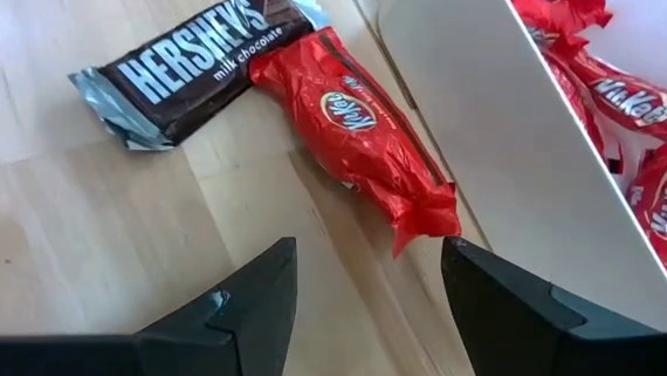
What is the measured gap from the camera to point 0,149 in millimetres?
102

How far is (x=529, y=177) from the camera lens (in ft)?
0.387

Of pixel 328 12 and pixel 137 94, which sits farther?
pixel 328 12

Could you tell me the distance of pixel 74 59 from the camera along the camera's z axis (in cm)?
11.6

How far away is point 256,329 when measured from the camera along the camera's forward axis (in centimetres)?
6.7

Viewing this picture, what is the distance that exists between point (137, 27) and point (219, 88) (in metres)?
0.036

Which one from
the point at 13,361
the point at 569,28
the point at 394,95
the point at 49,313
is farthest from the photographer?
the point at 569,28

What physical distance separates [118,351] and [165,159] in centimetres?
9.0

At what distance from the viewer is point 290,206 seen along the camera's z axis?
12.5 cm

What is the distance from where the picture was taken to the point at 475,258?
88 mm

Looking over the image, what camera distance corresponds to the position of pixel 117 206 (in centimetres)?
10.8

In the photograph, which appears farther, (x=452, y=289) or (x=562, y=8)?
(x=562, y=8)

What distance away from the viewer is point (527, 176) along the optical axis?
0.119 metres

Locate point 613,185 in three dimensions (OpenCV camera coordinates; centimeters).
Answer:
(7.3, -0.1, 9.6)

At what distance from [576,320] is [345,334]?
73 mm

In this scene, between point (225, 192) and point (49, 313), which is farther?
point (225, 192)

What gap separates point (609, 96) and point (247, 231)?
0.171 meters

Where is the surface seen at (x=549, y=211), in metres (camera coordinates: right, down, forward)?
(0.067, 0.007, 0.116)

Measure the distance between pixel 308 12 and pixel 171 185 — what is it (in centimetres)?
8.1

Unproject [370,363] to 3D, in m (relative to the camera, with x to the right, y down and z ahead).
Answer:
(0.012, 0.055, 0.118)

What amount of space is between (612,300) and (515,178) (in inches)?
1.75

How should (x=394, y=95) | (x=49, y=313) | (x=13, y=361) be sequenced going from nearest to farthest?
(x=13, y=361) < (x=49, y=313) < (x=394, y=95)

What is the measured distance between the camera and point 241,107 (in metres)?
0.130
